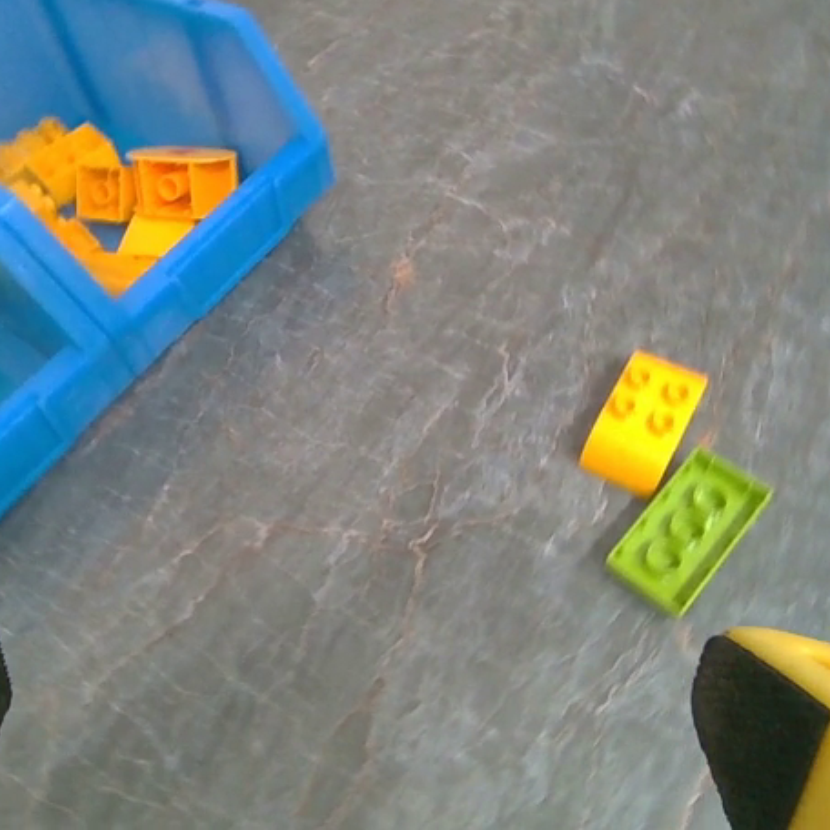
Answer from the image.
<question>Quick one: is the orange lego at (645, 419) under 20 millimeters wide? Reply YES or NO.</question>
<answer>NO.</answer>
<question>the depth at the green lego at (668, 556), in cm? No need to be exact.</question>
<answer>Approx. 27 centimeters.</answer>
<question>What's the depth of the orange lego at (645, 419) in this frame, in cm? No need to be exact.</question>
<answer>Approx. 29 centimeters.</answer>
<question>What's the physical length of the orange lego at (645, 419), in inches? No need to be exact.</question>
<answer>Approx. 2 inches.</answer>
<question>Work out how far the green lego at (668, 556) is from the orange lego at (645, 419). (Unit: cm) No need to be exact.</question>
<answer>Approx. 6 centimeters.</answer>
